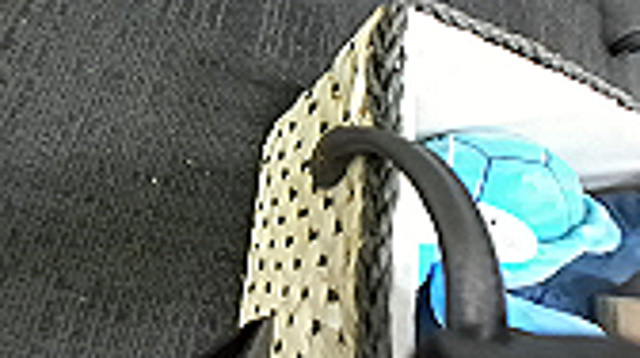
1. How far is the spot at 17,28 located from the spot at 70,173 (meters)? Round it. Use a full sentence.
The distance from the spot at 17,28 to the spot at 70,173 is 0.11 meters.
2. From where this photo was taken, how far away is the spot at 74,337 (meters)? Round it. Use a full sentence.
The spot at 74,337 has a depth from the camera of 0.21 meters.
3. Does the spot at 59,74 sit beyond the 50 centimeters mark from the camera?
Nope
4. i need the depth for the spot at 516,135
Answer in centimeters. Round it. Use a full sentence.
The distance between the lens and the spot at 516,135 is 25 centimeters.
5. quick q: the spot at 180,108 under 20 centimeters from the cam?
Nope
